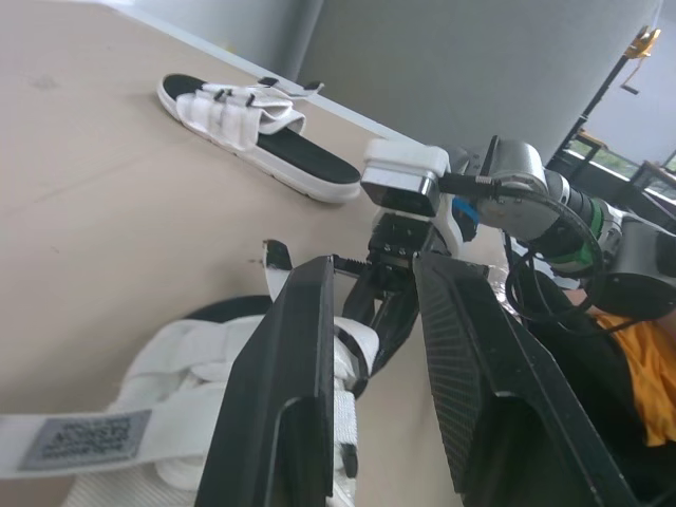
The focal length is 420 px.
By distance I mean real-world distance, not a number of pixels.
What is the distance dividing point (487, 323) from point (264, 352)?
3.6 cm

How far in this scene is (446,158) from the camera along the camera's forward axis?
23.6 cm

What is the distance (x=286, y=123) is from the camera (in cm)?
46.8

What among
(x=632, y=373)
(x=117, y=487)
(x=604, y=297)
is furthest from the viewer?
(x=632, y=373)

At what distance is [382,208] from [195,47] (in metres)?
0.688

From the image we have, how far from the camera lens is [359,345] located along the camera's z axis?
18.8 cm

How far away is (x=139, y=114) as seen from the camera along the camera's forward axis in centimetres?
44.8

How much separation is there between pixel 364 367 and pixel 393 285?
89mm

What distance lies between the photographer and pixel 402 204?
260mm

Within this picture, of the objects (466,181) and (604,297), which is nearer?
(466,181)

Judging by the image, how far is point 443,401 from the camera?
0.076 meters

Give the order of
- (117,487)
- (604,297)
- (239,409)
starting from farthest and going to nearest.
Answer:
(604,297)
(117,487)
(239,409)

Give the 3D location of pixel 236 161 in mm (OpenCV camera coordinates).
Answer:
(-114, -95, 449)

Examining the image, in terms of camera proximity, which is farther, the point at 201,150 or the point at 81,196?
the point at 201,150

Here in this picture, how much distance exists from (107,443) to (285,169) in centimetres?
32.4

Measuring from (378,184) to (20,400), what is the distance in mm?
200

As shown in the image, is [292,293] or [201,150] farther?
[201,150]

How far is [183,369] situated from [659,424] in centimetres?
110.4

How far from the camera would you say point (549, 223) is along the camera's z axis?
0.325 m

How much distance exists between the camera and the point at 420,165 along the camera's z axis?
0.759 feet

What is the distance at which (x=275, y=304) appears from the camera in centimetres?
7.6

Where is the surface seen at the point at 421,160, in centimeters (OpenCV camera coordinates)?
(4.4, -5.0, 23.2)

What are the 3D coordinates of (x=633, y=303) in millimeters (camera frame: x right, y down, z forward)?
(237, 44, 339)
